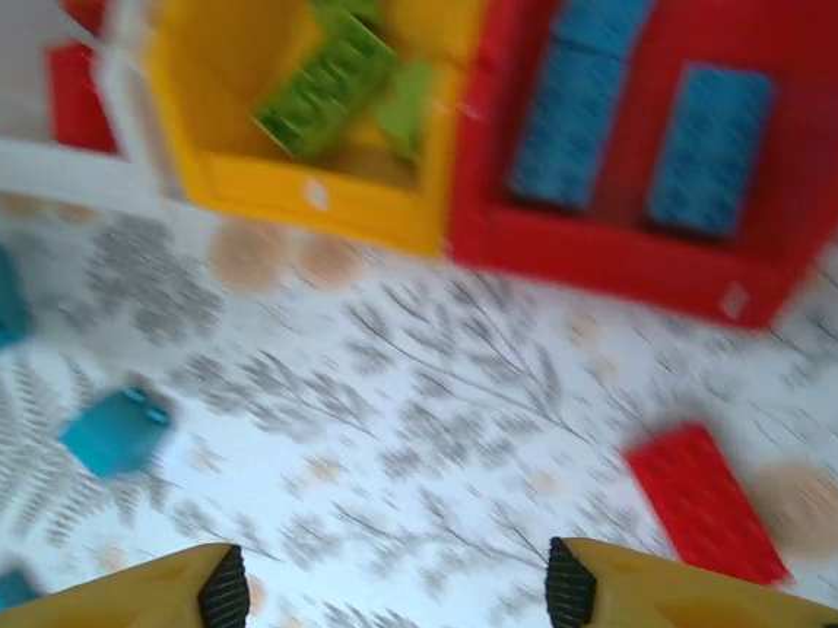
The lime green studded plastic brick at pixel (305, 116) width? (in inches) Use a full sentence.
The lime green studded plastic brick at pixel (305, 116) measures 1.3 in across.

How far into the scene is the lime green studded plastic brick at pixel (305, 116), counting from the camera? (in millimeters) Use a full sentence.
From the viewpoint of this photo, the lime green studded plastic brick at pixel (305, 116) is 254 mm away.

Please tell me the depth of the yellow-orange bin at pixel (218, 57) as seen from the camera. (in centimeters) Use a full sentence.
The distance from the camera to the yellow-orange bin at pixel (218, 57) is 23.4 cm.

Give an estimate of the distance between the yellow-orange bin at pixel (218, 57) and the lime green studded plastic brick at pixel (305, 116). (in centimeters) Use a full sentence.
The straight-line distance between the yellow-orange bin at pixel (218, 57) and the lime green studded plastic brick at pixel (305, 116) is 4.2 cm.

